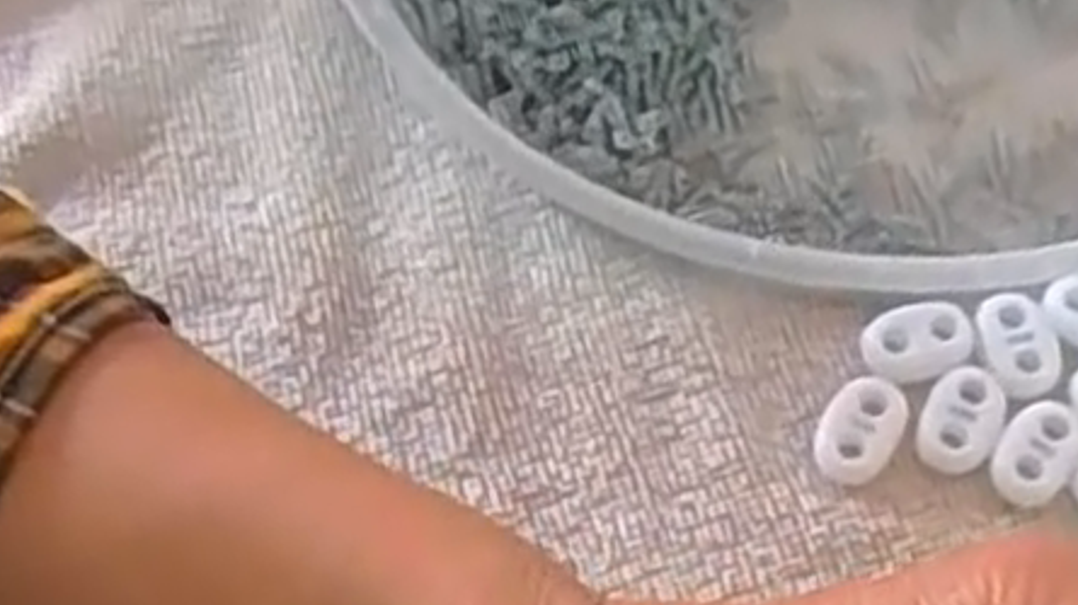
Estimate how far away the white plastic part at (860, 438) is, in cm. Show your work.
Edges: (885, 380), (832, 483)
Actual span ≈ 2.2 cm
Apparent span = √((885 − 832)² + (483 − 380)²) = 116 px
Focal length ≈ 1660 px
Distance = focal length × actual span ÷ apparent span = 1660 × 2.2 ÷ 116 = 31.5 cm
